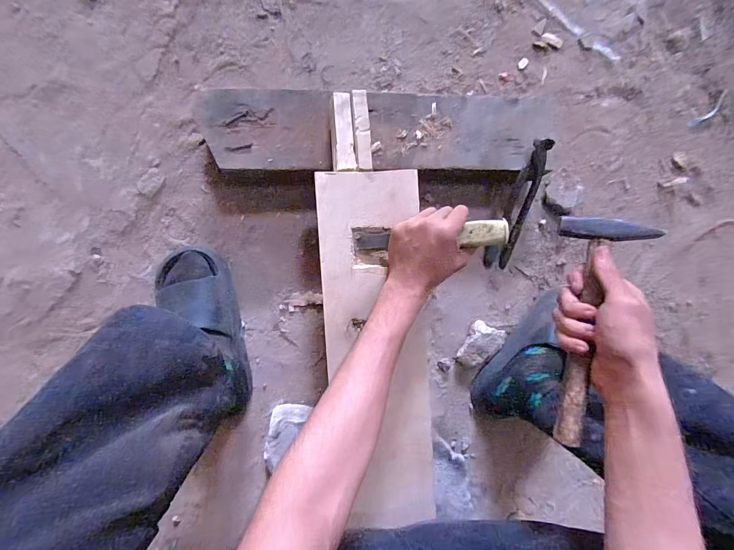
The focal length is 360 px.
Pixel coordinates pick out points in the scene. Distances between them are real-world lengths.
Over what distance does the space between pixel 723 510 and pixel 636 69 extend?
2.306 ft

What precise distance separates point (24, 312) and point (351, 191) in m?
0.51

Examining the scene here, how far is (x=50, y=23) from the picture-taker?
0.51 meters

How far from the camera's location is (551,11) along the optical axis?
637 millimetres

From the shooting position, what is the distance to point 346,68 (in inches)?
22.96

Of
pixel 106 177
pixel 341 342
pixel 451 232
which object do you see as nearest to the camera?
pixel 451 232

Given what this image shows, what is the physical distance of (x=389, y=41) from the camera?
594 mm

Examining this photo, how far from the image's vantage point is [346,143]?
1.529 ft

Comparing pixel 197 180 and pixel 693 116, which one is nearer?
pixel 197 180

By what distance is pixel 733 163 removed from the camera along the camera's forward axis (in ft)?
2.23

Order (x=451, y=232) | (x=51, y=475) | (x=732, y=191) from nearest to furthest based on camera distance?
(x=51, y=475)
(x=451, y=232)
(x=732, y=191)

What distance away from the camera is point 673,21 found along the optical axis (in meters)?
0.67

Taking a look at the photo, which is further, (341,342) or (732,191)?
(732,191)

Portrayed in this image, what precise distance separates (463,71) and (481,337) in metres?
0.46

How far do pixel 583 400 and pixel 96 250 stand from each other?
65.2 centimetres

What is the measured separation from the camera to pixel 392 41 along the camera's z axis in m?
0.60

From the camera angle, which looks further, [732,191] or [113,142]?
[732,191]

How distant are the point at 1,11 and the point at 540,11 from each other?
830 mm

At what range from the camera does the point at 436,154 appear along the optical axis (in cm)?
53.6

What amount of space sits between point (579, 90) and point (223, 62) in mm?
613

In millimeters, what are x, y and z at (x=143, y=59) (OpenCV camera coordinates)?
(-331, -319, 532)

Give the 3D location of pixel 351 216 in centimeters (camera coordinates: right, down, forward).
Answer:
(-2.1, -7.6, 46.4)

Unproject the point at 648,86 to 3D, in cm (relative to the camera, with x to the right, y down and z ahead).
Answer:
(51.9, -34.7, 66.1)
